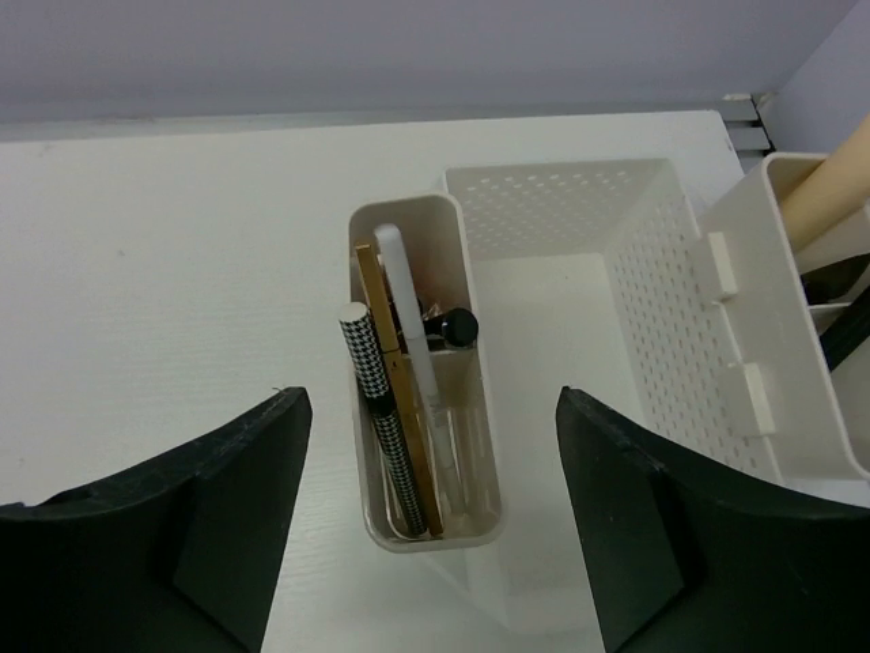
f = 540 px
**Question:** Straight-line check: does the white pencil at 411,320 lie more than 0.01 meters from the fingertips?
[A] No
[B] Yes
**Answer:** B

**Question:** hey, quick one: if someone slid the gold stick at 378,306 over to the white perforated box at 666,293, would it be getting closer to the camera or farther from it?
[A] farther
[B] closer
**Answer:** A

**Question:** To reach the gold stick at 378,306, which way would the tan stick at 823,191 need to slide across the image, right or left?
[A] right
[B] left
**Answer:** B

